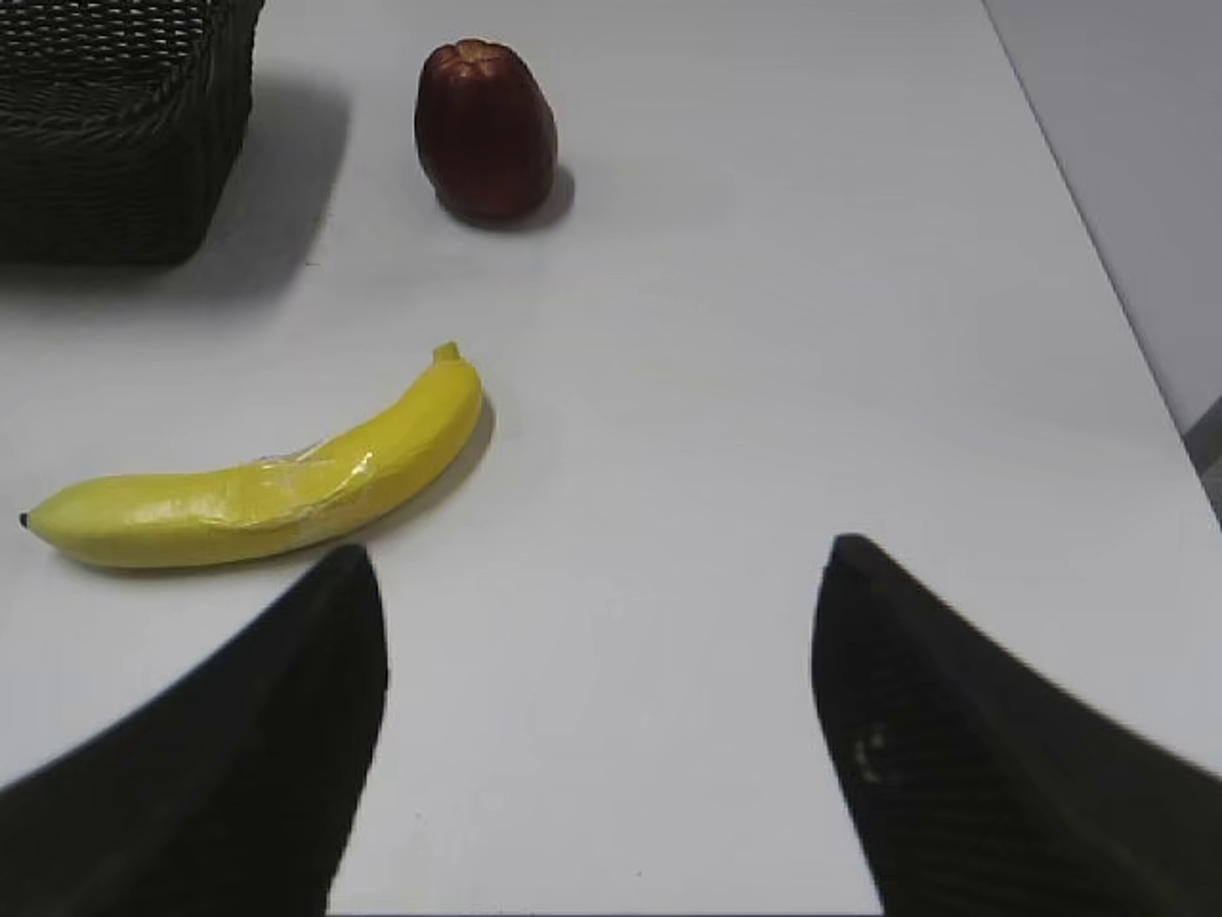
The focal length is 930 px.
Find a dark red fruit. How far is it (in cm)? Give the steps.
Pixel: (487, 130)
Opposite edges: (485, 41), (485, 226)
Size in the image = 226 - 41 = 185 px
Real size: about 9.0 cm
Distance = focal length * real size / size in the image = 930 * 9.0 / 185 = 45.2 cm
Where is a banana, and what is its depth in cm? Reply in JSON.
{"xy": [270, 488], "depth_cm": 36.0}
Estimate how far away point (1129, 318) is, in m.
0.480
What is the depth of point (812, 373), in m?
0.445
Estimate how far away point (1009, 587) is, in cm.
38.0
